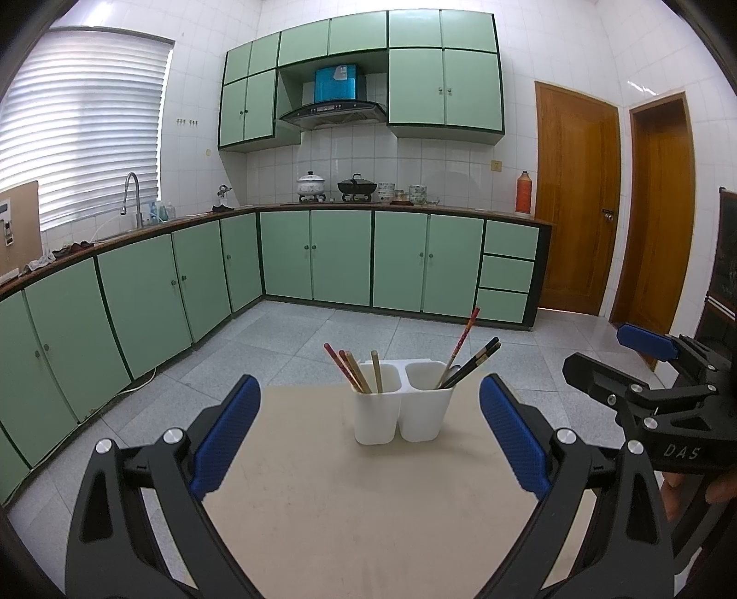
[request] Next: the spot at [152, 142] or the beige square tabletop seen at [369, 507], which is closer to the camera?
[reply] beige square tabletop seen at [369, 507]
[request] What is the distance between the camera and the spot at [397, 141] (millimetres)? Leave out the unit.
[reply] 2056
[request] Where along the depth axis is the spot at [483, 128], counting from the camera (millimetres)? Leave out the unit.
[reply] 1482
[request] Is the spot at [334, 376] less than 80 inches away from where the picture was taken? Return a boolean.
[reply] True
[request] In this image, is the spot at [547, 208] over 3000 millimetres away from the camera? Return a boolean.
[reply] False
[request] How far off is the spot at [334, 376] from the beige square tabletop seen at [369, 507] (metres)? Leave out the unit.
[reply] 1.098
